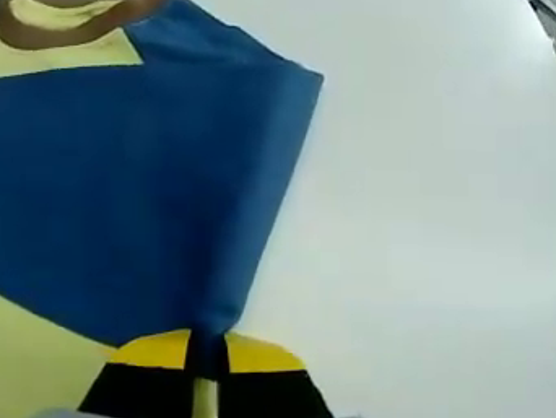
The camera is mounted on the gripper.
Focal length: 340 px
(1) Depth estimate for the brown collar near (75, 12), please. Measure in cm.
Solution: 16.2 centimetres.
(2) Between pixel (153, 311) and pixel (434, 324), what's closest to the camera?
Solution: Going with pixel (153, 311).
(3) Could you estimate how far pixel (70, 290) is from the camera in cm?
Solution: Depth: 11.2 centimetres.
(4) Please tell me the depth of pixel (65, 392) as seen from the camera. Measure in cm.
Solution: Its depth is about 10.2 centimetres.
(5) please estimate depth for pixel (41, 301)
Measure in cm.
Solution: It's roughly 11.0 centimetres from the lens.
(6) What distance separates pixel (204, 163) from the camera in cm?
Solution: Close to 13.6 centimetres.
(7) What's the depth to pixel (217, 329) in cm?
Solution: That's 11.6 centimetres.
